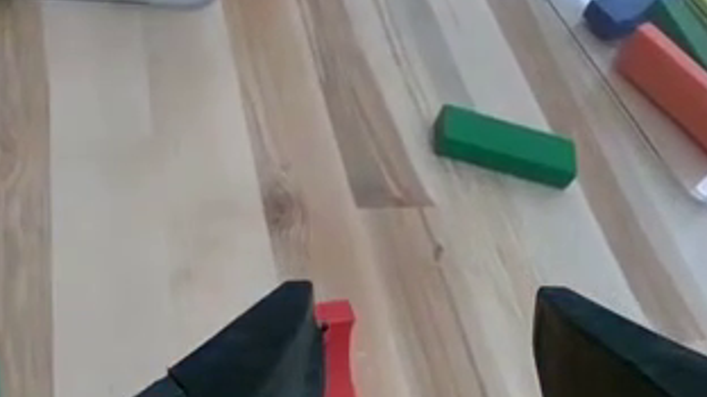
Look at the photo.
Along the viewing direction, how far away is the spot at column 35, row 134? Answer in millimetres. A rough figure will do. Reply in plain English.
That's 313 mm.
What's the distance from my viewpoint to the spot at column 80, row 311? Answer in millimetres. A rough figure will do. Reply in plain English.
I'd estimate 273 mm.
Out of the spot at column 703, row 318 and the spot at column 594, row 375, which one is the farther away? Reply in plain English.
The more distant is the spot at column 703, row 318.
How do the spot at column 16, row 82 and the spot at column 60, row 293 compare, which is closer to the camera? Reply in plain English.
The spot at column 60, row 293 is nearer the lens.
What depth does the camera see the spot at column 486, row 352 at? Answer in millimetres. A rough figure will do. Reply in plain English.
Somewhere near 313 mm.
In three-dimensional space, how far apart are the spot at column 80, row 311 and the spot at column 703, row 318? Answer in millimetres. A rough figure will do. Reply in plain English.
~288 mm
